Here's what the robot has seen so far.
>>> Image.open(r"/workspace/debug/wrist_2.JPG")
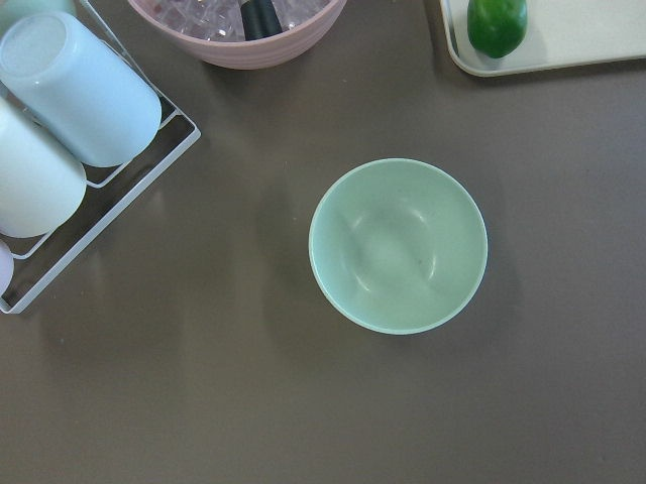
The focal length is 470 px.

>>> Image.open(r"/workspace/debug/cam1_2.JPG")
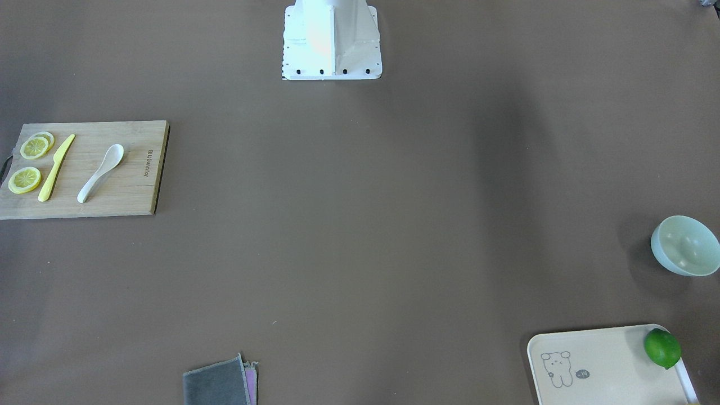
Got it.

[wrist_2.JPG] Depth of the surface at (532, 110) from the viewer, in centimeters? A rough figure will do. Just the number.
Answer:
43
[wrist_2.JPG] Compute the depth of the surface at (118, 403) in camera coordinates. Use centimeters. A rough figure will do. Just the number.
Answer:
39
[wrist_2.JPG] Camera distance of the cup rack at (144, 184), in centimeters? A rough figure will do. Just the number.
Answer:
42
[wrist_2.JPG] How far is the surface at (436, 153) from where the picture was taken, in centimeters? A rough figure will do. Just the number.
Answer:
42
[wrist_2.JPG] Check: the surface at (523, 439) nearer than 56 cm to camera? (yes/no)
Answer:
yes
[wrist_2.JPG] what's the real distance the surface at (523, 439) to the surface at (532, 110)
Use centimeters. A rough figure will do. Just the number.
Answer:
29
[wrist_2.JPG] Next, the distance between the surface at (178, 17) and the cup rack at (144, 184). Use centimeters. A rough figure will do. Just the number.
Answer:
14
